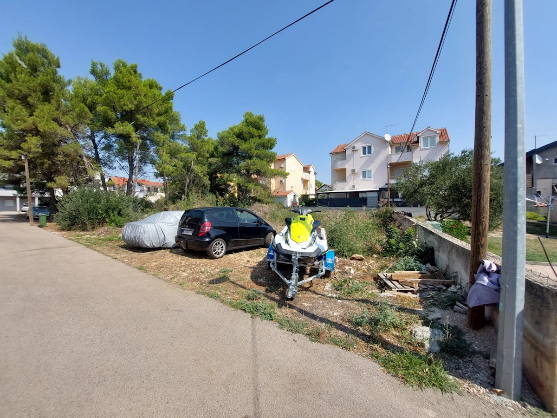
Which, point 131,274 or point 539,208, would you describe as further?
point 539,208

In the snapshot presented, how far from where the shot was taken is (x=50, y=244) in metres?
10.8

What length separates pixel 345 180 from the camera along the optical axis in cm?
3934

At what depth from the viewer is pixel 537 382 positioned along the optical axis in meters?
2.29

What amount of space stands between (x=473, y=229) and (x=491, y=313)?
1160 mm

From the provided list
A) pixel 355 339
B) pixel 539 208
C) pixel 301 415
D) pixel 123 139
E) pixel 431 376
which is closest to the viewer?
pixel 301 415

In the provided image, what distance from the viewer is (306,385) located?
250 centimetres

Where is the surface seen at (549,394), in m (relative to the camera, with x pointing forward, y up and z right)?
(2.12, -1.52, 2.24)

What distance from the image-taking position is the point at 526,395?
2.31 metres

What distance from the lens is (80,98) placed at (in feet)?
62.3

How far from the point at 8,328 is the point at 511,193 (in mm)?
6298

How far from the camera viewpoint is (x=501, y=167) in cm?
1346

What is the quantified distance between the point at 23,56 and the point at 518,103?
29.2 metres

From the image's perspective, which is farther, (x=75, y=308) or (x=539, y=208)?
(x=539, y=208)

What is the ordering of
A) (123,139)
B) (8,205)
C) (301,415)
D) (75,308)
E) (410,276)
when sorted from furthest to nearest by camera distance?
(8,205) > (123,139) > (410,276) > (75,308) > (301,415)

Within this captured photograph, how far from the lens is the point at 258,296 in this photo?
4.72 m

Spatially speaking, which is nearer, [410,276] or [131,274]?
[410,276]

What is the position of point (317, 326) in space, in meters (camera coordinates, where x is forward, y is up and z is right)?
(3.67, -1.67, 0.56)

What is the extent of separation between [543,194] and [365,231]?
21.0 m

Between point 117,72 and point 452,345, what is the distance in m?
24.2

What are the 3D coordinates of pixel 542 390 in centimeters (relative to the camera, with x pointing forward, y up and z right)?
(221, -156, 227)

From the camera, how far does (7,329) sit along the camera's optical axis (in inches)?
140

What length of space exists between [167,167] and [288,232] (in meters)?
18.5
